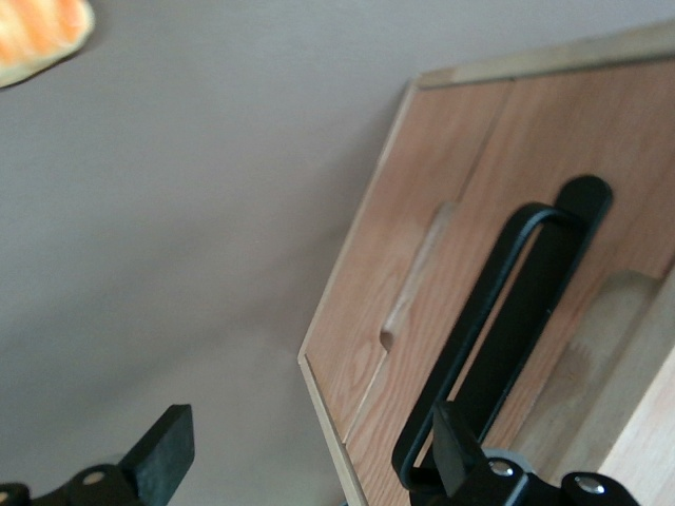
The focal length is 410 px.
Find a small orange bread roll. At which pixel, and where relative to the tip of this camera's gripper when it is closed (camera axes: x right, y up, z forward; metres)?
(37, 37), offset (-0.213, 0.217, 0.140)

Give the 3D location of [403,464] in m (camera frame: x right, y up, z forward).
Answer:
(0.031, -0.100, 0.198)

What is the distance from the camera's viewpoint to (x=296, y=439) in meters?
0.51

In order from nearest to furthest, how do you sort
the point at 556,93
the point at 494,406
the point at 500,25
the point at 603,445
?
the point at 603,445
the point at 494,406
the point at 556,93
the point at 500,25

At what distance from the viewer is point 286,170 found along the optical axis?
396mm

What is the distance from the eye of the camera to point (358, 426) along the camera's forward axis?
305 mm

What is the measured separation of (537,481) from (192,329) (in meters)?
0.38

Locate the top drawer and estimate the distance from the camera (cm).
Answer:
[558,137], 22.0 cm

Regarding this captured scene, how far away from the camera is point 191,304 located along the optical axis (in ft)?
1.36

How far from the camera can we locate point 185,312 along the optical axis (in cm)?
41.5

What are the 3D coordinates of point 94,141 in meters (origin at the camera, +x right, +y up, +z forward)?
(-0.211, 0.100, 0.348)

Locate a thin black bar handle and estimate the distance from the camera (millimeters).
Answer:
(497, 315), 205 millimeters

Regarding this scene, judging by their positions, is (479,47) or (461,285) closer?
(461,285)

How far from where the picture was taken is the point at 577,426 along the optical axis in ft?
0.54

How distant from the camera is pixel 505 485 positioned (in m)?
0.10

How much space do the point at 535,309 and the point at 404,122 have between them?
0.879 feet

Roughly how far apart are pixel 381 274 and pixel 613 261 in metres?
0.20

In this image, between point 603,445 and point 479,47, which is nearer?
point 603,445

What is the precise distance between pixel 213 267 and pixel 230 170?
0.321 ft

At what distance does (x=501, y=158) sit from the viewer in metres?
0.25
